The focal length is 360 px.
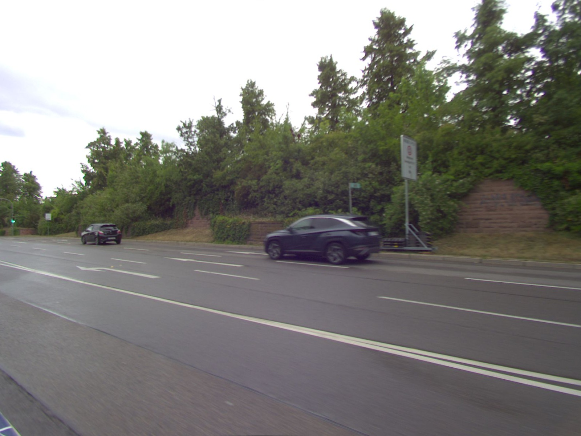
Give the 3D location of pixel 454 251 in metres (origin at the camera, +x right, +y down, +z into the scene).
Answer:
(5.53, 1.10, 12.79)

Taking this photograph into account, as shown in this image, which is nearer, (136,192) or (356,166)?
(356,166)

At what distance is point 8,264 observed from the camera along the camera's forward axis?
1215 centimetres

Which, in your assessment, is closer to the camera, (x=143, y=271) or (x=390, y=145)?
(x=143, y=271)

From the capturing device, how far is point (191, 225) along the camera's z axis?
26.8 metres

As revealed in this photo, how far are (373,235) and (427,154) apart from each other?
737cm

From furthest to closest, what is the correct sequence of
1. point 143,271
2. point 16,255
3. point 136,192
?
point 136,192 > point 16,255 > point 143,271

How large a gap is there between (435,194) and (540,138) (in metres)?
3.96

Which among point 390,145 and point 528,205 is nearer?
point 528,205

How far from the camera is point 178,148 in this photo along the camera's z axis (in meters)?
27.5

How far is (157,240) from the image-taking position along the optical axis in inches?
969

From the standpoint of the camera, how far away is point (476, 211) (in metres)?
14.7

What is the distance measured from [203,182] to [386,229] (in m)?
17.2

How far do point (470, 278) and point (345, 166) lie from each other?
9.56m

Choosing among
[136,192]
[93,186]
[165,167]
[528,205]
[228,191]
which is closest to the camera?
[528,205]

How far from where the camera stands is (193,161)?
2650 cm

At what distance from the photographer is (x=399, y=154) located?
16.9 metres

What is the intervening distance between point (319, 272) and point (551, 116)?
10.8 meters

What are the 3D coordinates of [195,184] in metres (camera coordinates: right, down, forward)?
(-6.98, -2.41, 26.04)

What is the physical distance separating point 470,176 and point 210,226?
14.8 meters

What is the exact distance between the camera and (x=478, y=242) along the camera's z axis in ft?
43.6

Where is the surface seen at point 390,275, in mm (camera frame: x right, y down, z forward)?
(2385, 1339, 8926)

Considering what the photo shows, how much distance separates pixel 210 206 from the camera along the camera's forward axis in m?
25.5
